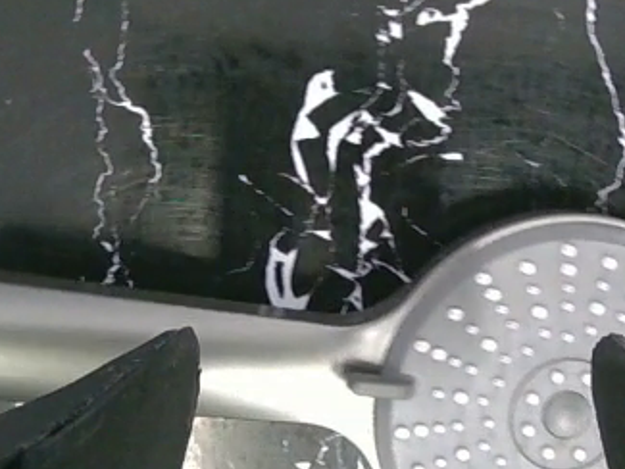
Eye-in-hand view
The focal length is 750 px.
> How far would I have to move to get from point (445, 191) to point (74, 416) in a straight line, in centimeters? Format: JSON
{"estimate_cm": 15.2}
> Say which is more distant from the camera: point (216, 104) or point (74, 416). Format: JSON
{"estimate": "point (216, 104)"}
> How far does the camera sit from point (502, 133), in centimeters? Format: JSON
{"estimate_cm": 22.8}
